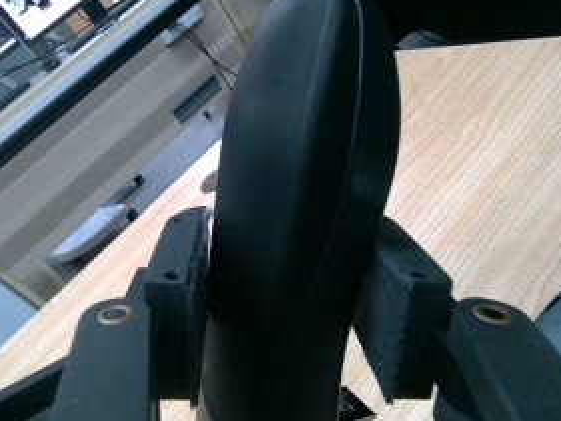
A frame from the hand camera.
- Please report how much more distance separates the camera from the point at 61,307 than from the point at 121,305.
1. 42.8 cm
2. 91.8 cm
3. 62.7 cm
4. 29.2 cm
- 1
- If you measured from the camera, how much farther would the point at 89,213 be than the point at 481,195?
1. 113.9 cm
2. 70.7 cm
- 1
- How far from the camera would you say the point at 371,37 is?
1. 12.9 cm
2. 4.4 cm
3. 7.5 cm
4. 2.6 cm
- 3
- Give me the depth of the point at 503,57.
1. 20.9 cm
2. 41.6 cm
- 2
- Quick one: depth of the point at 467,63?
1. 43.8 cm
2. 81.1 cm
3. 150.2 cm
- 1
- How far would I have to move to get from the point at 121,305 to the point at 61,307 in a straight line?
1. 50.1 cm
2. 33.0 cm
3. 21.8 cm
4. 14.3 cm
- 1
